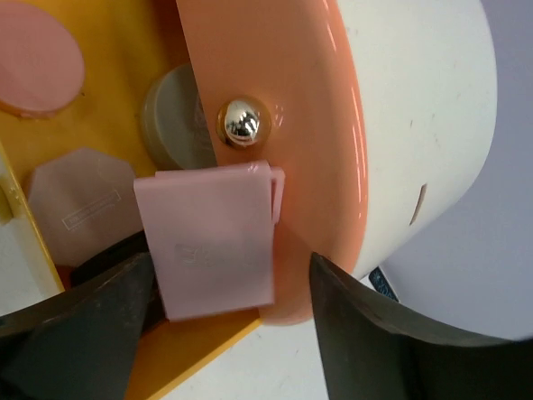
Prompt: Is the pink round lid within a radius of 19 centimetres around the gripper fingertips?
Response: Yes

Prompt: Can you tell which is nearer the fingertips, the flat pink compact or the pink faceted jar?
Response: For the flat pink compact versus the pink faceted jar, the item nearer the tool tip is the flat pink compact.

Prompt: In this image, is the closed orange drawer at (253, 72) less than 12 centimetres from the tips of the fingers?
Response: Yes

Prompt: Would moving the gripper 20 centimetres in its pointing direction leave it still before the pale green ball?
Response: No

